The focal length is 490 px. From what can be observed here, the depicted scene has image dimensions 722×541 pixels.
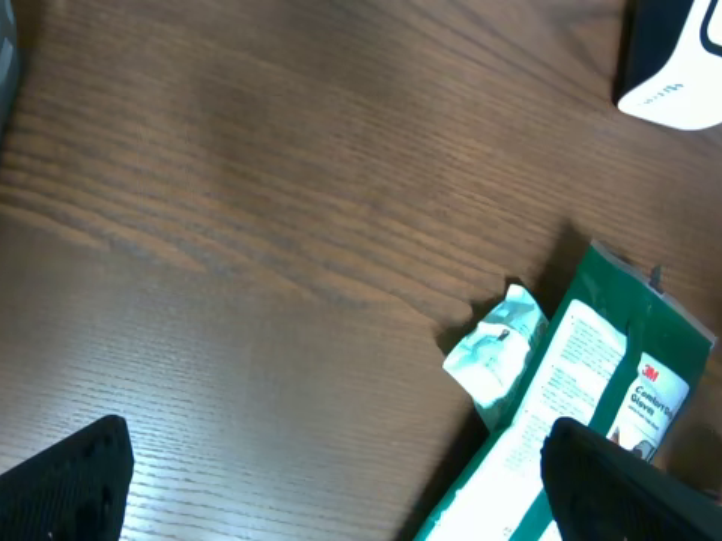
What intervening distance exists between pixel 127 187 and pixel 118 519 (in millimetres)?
236

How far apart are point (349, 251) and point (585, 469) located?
0.252m

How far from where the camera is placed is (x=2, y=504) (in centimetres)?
6.0

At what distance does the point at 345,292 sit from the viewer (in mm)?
326

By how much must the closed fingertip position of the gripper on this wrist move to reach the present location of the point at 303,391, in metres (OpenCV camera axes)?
(-0.031, 0.045, 0.222)

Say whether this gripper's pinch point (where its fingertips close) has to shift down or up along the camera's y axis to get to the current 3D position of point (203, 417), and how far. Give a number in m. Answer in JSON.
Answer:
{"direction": "down", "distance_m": 0.058}

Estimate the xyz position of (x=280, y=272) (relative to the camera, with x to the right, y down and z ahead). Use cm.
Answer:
(-5.2, 0.1, 31.3)

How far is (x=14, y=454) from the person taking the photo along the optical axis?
26.6cm

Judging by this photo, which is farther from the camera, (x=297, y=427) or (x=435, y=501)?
(x=435, y=501)

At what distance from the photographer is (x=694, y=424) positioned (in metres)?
0.412

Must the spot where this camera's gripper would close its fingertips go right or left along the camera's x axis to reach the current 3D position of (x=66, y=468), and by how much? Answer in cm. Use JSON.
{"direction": "left", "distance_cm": 3.9}

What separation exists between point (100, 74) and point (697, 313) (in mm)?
476

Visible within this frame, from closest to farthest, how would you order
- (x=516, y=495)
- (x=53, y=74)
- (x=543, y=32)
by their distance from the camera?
(x=53, y=74) < (x=516, y=495) < (x=543, y=32)

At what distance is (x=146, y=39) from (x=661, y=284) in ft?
1.368

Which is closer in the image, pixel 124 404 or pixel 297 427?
pixel 124 404

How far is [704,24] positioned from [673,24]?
0.061ft

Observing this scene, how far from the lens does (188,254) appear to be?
0.296 m

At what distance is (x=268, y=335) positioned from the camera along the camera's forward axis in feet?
1.018

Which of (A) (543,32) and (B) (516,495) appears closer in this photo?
(B) (516,495)

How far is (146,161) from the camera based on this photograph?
28.9 cm

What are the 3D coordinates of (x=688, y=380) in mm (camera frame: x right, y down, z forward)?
(236, 80, 366)

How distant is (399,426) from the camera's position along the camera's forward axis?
0.336 metres

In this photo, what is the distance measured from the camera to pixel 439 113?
348 millimetres

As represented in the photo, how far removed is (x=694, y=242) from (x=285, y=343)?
0.344 metres

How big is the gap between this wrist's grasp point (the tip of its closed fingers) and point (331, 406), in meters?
0.234

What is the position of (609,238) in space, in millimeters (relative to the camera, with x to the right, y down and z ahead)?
(192, -25, 390)

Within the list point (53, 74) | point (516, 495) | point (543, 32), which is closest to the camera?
point (53, 74)
